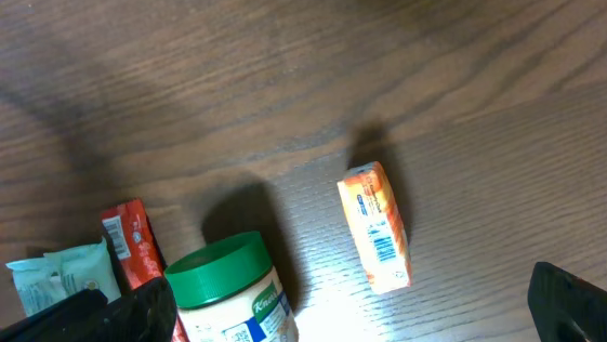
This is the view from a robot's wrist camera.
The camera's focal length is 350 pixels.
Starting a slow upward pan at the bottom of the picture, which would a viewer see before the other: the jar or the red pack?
the jar

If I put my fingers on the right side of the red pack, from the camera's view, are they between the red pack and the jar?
yes

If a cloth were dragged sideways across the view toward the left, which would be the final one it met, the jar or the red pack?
the red pack

